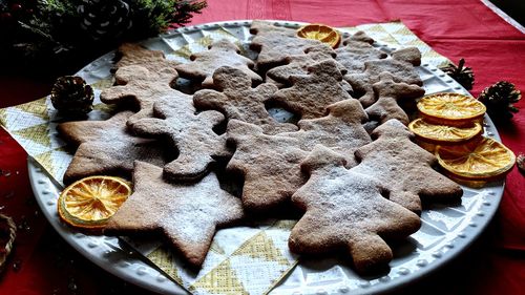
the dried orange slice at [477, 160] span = 0.060 m
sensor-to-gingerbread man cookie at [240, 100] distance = 0.756 m
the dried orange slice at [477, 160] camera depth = 0.694 m
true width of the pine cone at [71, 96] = 0.038 m
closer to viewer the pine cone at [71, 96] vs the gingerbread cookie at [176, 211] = the gingerbread cookie
